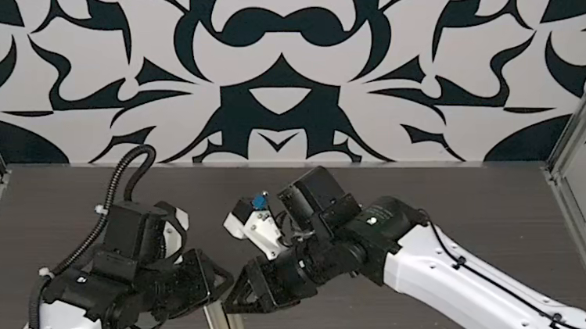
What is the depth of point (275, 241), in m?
0.737
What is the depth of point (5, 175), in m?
1.254
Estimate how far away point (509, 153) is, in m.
1.241
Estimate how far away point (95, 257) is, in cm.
64.0
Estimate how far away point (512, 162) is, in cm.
126.7
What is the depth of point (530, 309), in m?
0.508
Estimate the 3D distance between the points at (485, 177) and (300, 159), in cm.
39.2
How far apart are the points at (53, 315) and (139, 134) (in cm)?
71.2
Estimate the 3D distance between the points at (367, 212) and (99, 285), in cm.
28.1
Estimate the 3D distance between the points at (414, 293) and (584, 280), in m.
0.651
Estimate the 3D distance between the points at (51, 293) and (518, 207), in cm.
97.4
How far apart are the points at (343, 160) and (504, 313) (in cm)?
79.2
